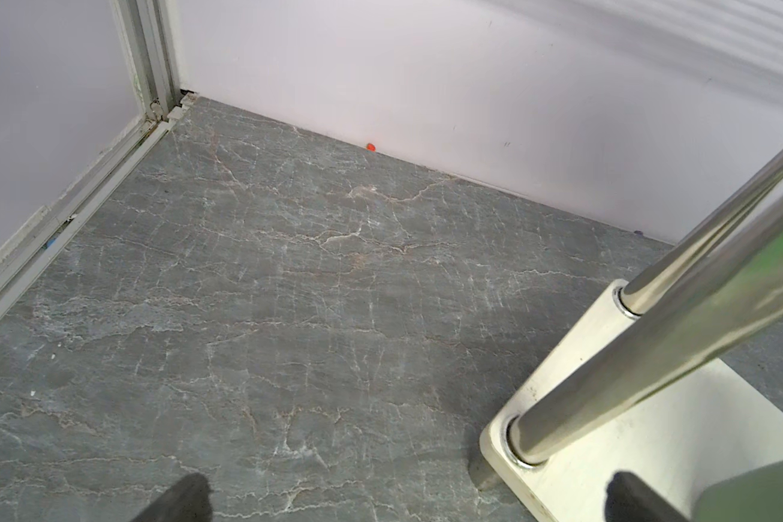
Could you tell me the side and height adjustment to line the gripper up with the chrome legs seen at (691,352) (cm)? Answer: You'd go 10.0cm to the right and 0.2cm up.
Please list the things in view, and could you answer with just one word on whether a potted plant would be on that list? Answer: No
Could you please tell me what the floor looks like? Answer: Grey, with a veined stone-like pattern
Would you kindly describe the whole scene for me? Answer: The view looks down into the corner of a room or enclosure, where pale walls meet a patterned floor. On the right, shiny metal poles rise from a pale base plate, and a small bright orange-red object lies by the far wall. Dark, blurry shapes, probably the gripper's fingertips, show along the bottom edge.
